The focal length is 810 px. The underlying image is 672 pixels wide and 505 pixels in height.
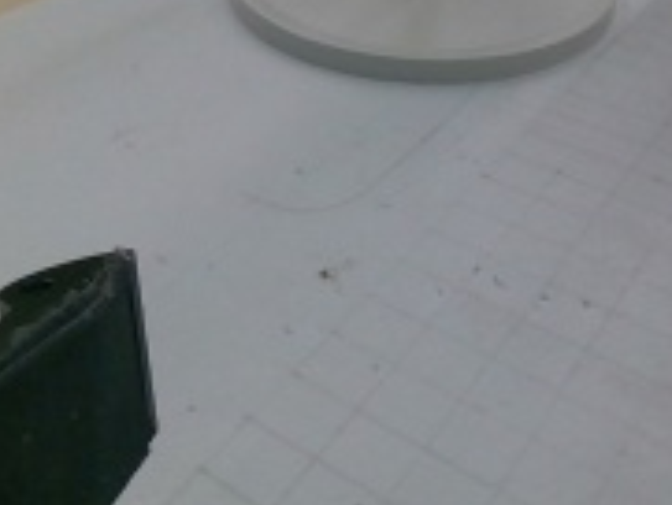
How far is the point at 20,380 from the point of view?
0.242 feet

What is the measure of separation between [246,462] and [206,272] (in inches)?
3.11

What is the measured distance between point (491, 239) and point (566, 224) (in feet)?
0.10

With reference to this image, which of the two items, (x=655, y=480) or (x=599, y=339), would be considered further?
(x=599, y=339)

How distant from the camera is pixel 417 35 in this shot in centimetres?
38.4

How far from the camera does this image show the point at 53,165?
33.1cm

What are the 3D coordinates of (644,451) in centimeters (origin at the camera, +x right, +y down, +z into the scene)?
(8.7, 5.6, 21.9)

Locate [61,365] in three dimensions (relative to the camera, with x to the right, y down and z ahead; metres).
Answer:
(-0.025, 0.010, 0.079)

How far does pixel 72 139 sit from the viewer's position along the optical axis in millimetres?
344

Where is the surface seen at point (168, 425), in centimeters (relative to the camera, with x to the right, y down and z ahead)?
(-4.5, 4.8, 23.4)

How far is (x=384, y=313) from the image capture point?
0.863 feet

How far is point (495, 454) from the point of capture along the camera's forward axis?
0.722 ft

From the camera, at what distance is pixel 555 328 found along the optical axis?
25.5cm

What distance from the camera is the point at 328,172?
1.060 feet

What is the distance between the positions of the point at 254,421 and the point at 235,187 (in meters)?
0.11

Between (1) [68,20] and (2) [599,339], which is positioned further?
(1) [68,20]

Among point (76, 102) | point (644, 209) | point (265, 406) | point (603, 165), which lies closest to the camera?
point (265, 406)

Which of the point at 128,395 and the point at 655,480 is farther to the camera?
the point at 655,480

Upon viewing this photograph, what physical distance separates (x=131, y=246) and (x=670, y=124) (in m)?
0.23

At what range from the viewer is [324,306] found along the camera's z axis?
0.27 m

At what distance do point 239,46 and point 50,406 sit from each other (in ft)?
1.14

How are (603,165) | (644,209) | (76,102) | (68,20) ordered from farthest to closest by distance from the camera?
1. (68,20)
2. (76,102)
3. (603,165)
4. (644,209)

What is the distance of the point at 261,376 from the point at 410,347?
0.05m
